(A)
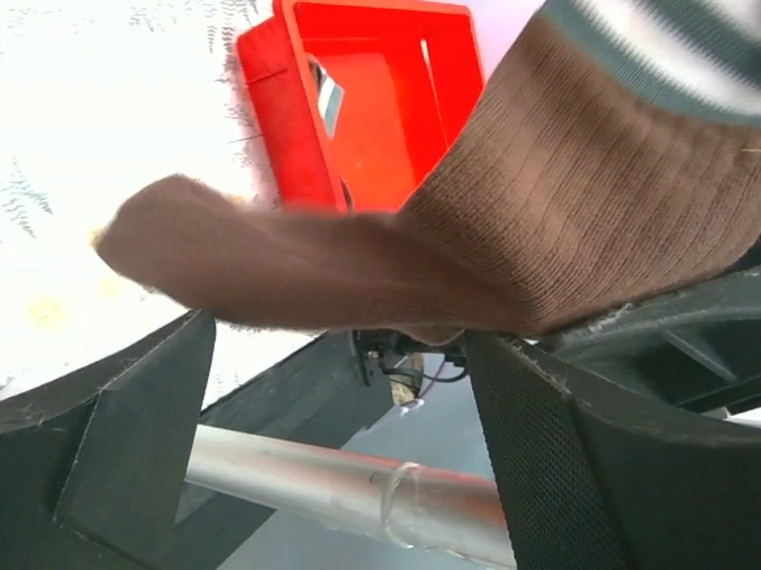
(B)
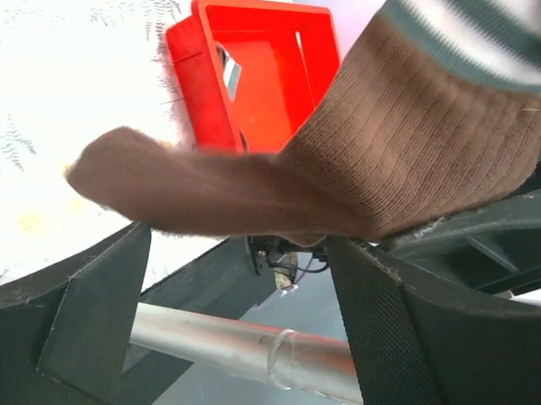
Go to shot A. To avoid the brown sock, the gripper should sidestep left.
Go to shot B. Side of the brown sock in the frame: right.
